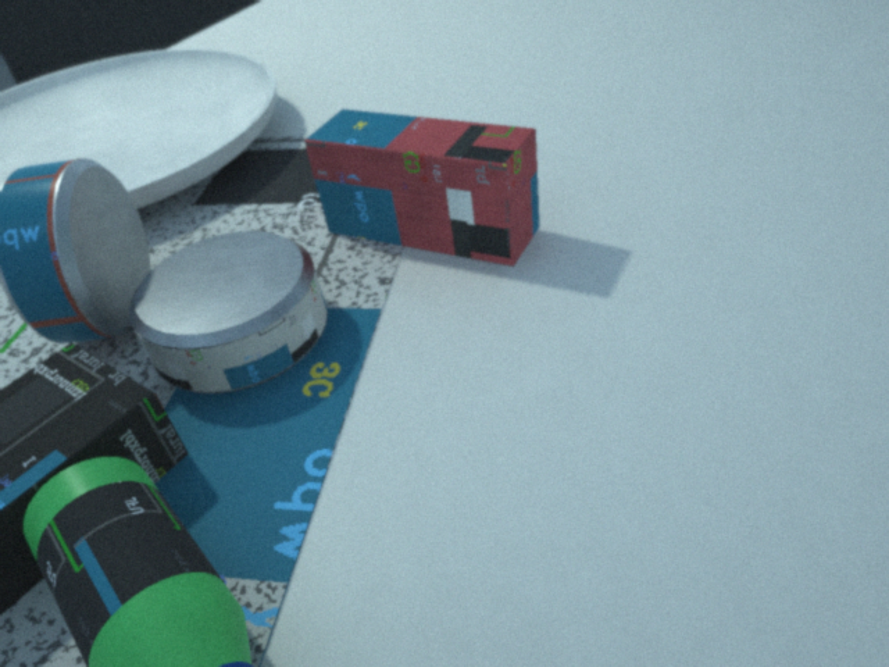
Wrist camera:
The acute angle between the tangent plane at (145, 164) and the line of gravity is 90 deg.
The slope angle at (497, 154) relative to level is 1 deg.
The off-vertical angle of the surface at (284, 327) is 0 deg.
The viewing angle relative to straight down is 49 deg.
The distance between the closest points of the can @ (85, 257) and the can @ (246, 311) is 1 centimetre.
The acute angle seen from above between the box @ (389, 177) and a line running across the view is 26 deg.
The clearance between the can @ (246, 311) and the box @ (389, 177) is 5 centimetres.
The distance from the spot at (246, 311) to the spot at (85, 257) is 8 centimetres.
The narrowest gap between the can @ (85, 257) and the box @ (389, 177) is 9 centimetres.
